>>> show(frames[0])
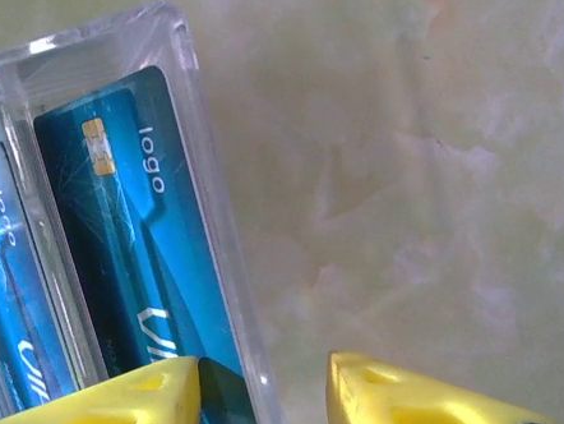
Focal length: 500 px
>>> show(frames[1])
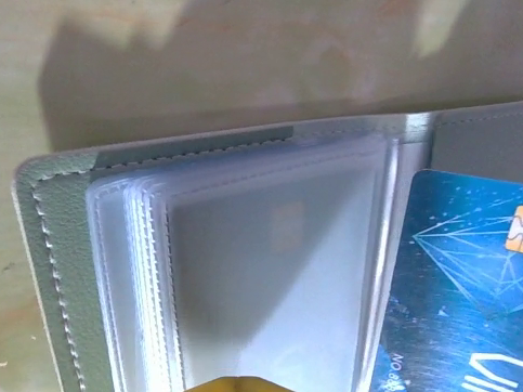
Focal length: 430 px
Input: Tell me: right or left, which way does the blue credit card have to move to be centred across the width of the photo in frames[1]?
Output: left
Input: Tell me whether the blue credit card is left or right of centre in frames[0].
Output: left
